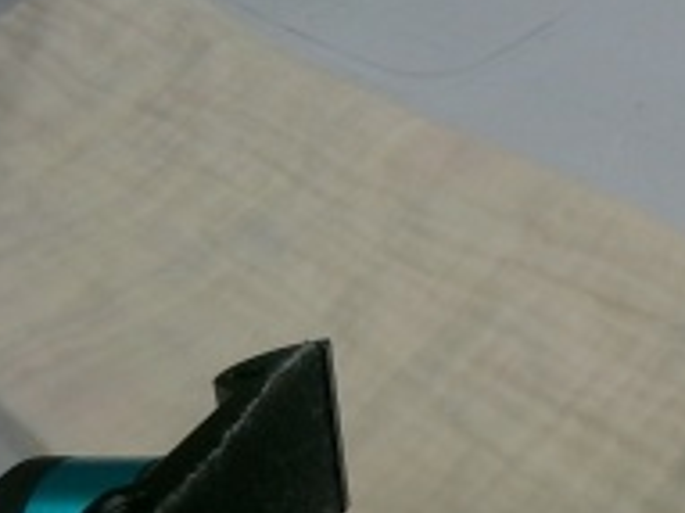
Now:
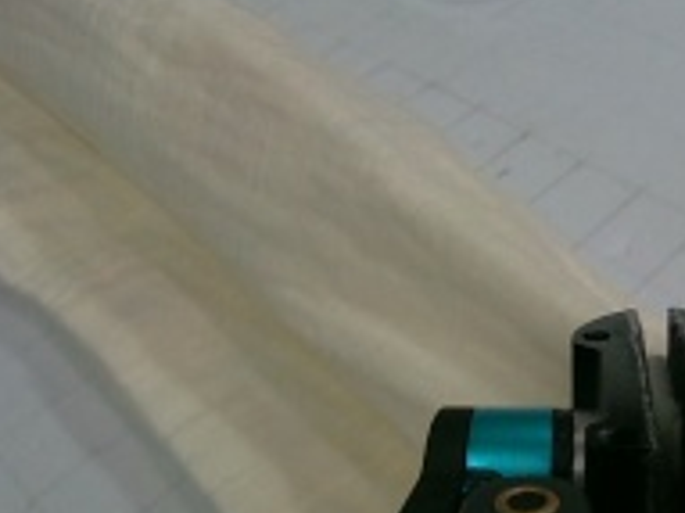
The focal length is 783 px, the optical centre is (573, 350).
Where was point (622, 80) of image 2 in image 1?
[571, 156]
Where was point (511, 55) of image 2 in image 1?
[466, 129]
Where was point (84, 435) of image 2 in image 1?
hidden
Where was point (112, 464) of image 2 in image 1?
out of view
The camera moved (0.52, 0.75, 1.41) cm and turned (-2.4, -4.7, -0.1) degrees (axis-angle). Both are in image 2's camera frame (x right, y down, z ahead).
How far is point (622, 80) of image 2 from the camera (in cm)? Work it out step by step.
Match in image 1: (571, 156)
Lens distortion: small
With the camera's turn undone = (571, 156) rotated by (2.4, 4.7, 0.1) degrees = (636, 120)
Shift in y = 120 − 80 = 40 px
Pixels from centre = 120 − 350 = -230 px
Depth = (focal length × move down − pixels from centre × move ahead) ÷ shift = (783 × 0.75 − (-230) × 1.41) ÷ 40 = (587.25 − (-324.3)) ÷ 40 = 911.55 ÷ 40 = 22.8 cm
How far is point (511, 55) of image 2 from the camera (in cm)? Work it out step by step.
Match in image 1: (466, 129)
Lens distortion: small
With the camera's turn undone = (466, 129) rotated by (2.4, 4.7, 0.1) degrees = (530, 95)
Shift in y = 95 − 55 = 40 px
Pixels from centre = 95 − 350 = -255 px
Depth = (focal length × move down − pixels from centre × move ahead) ÷ shift = (783 × 0.75 − (-255) × 1.41) ÷ 40 = (587.25 − (-359.55)) ÷ 40 = 946.8 ÷ 40 = 23.7 cm
